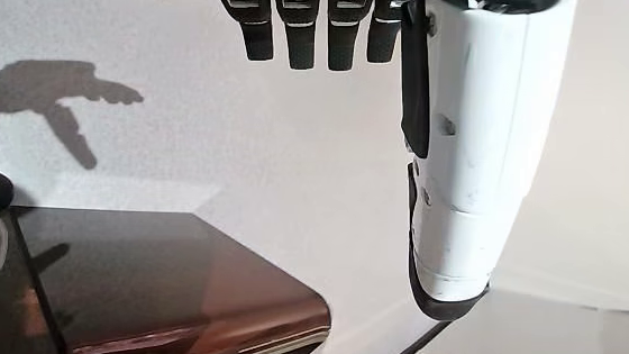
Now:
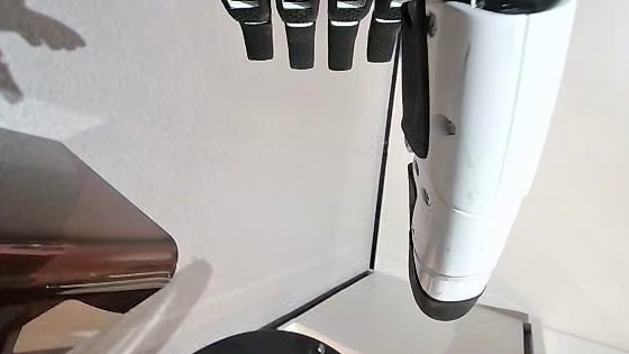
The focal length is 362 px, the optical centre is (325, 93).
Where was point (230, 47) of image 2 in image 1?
[309, 95]
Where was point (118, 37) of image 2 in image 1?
[219, 111]
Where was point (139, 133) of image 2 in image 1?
[250, 191]
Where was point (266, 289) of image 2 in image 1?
[386, 322]
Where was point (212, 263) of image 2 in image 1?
[332, 303]
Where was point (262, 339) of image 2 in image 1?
out of view
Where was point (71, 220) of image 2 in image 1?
[238, 291]
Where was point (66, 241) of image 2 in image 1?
[245, 311]
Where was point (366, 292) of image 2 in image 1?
[487, 313]
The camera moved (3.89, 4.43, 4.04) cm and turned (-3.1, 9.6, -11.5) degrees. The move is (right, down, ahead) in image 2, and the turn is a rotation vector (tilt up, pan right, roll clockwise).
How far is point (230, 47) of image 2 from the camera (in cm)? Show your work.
In image 1: (309, 95)
Lens distortion: small
Corrected for the turn = (309, 95) rotated by (3.1, -9.6, 11.5) degrees = (249, 66)
Parallax in x = 249 − 230 = 19 px
Pixels from centre = 249 − 325 = -76 px
Depth = (focal length × move right − pixels from centre × move ahead) ÷ parallax = (362 × 3.89 − (-76) × 4.04) ÷ 19 = (1408.18 − (-307.04)) ÷ 19 = 1715.22 ÷ 19 = 90.3 cm
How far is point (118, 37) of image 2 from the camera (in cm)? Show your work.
In image 1: (219, 111)
Lens distortion: small
Corrected for the turn = (219, 111) rotated by (3.1, -9.6, 11.5) degrees = (150, 63)
Parallax in x = 150 − 118 = 32 px
Pixels from centre = 150 − 325 = -175 px
Depth = (focal length × move right − pixels from centre × move ahead) ÷ parallax = (362 × 3.89 − (-175) × 4.04) ÷ 32 = (1408.18 − (-707)) ÷ 32 = 2115.18 ÷ 32 = 66.1 cm
